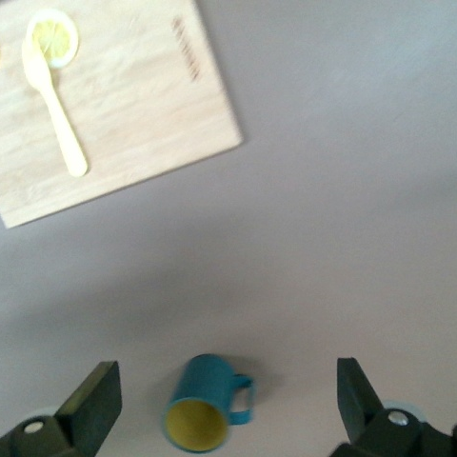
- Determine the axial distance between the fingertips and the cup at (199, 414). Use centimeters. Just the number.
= 27.9
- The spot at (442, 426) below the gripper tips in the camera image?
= yes
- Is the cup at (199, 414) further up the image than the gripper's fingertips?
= no
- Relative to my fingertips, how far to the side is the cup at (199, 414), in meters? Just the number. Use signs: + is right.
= -0.058
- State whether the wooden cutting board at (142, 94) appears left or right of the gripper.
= left
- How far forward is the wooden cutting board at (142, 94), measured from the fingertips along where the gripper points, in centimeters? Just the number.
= 27.9
